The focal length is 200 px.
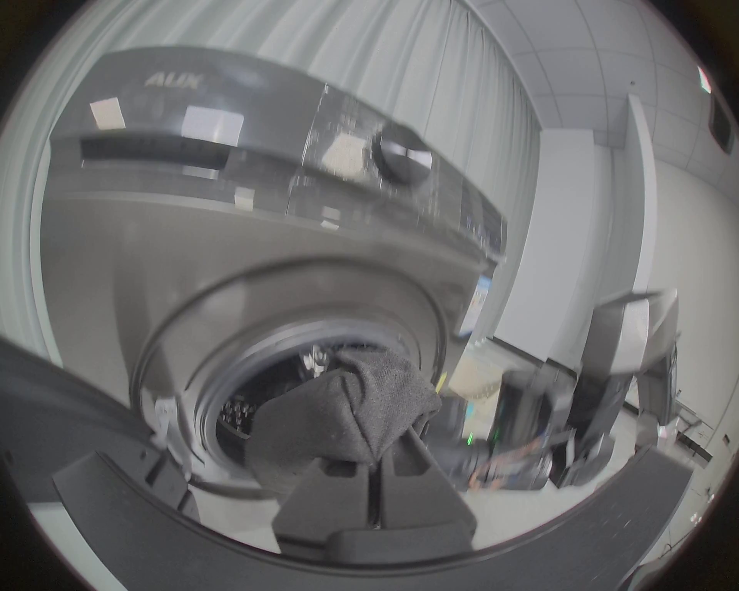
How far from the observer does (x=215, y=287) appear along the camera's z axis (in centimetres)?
12.2

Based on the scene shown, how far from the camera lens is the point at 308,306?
176 millimetres

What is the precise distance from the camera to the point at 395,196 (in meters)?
0.16

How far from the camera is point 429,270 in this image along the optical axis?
0.762 feet

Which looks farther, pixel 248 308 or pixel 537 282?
pixel 537 282

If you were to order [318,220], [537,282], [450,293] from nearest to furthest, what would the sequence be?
1. [318,220]
2. [450,293]
3. [537,282]

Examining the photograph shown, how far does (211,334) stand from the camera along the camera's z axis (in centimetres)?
13.4

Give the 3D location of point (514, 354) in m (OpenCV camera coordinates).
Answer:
(1.748, 0.714, 2.012)

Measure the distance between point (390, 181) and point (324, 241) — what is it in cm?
7.6

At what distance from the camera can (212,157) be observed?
8.9 cm

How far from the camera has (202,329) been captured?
128 millimetres

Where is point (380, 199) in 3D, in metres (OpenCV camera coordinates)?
(0.010, -0.081, 0.158)

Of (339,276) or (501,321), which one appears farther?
(501,321)

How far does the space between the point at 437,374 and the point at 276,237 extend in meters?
0.36

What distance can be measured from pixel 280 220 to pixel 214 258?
5.3 cm

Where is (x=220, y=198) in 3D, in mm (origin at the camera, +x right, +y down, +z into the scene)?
(-94, -62, 101)

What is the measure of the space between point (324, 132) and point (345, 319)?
16.5cm

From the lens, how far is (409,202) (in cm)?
17.3

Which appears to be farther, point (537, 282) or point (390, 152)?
point (537, 282)

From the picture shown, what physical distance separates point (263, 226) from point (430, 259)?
17.7 cm

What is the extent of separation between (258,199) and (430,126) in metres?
1.03

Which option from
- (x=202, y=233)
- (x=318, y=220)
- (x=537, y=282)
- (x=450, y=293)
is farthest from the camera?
(x=537, y=282)

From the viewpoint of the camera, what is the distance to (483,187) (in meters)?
1.11
